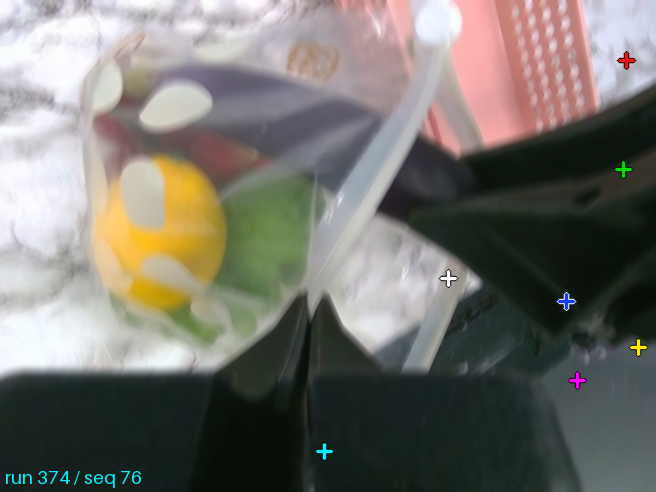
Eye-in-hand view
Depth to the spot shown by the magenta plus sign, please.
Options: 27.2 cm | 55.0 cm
55.0 cm
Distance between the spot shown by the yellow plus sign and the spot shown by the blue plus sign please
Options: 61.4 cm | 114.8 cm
61.4 cm
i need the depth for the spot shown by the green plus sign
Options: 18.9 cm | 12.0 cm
12.0 cm
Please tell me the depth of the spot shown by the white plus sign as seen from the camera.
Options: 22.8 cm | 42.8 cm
22.8 cm
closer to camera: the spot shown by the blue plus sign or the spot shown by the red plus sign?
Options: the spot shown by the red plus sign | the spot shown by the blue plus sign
the spot shown by the blue plus sign
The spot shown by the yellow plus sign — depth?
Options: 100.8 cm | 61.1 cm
61.1 cm
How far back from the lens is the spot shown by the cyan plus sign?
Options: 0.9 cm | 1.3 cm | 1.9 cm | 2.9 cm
2.9 cm
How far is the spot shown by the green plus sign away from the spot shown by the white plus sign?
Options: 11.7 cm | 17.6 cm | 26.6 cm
11.7 cm
